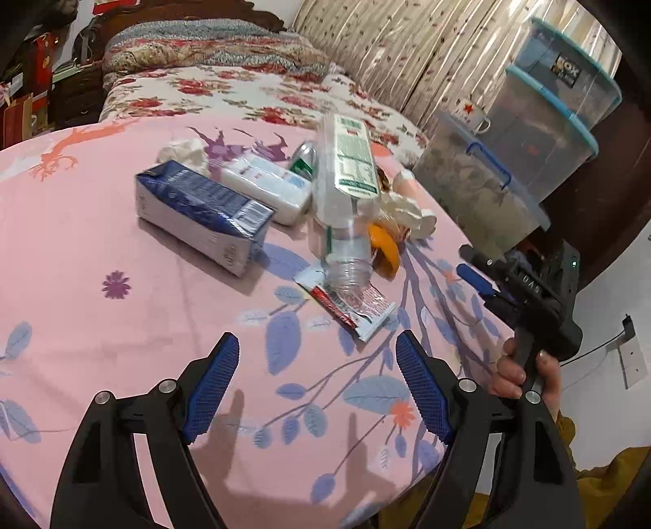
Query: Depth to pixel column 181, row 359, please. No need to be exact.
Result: Approx. 6 inches
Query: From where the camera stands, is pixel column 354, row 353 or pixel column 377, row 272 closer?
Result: Pixel column 354, row 353
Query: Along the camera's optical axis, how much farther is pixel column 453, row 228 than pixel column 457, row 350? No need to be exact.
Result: Approx. 8 inches
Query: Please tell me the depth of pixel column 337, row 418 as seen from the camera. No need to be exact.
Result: Approx. 7 inches
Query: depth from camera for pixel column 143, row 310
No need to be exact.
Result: Approx. 6 inches
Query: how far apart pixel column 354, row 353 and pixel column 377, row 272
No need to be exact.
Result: Approx. 4 inches
